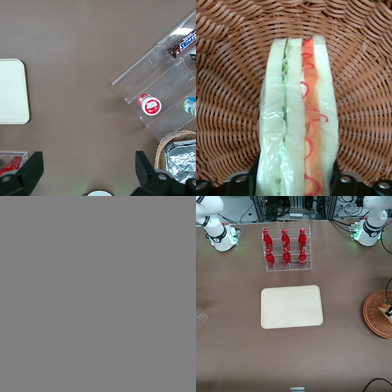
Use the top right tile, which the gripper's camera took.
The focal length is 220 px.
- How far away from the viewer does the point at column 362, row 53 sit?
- Approximately 0.205m
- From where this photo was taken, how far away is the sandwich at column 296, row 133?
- Approximately 0.134m
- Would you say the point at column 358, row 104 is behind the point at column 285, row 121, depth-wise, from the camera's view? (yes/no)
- Yes
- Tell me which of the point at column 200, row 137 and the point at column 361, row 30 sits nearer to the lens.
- The point at column 361, row 30
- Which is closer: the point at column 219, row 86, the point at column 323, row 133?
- The point at column 323, row 133
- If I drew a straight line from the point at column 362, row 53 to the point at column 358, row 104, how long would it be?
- Approximately 0.051m
